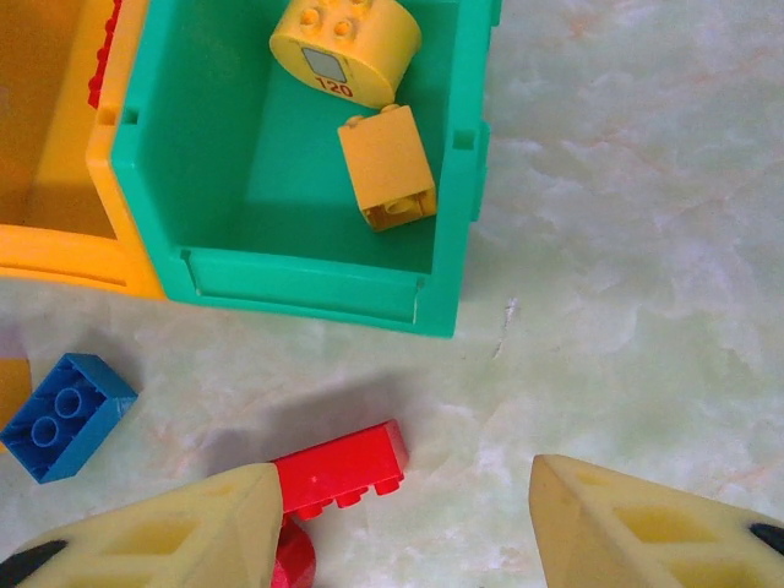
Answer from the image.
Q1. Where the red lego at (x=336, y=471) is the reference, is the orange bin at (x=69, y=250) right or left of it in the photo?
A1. left

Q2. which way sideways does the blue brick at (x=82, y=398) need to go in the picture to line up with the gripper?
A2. right

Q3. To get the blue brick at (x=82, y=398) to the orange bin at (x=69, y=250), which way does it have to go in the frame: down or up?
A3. up

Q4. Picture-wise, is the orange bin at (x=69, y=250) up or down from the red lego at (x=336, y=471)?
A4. up

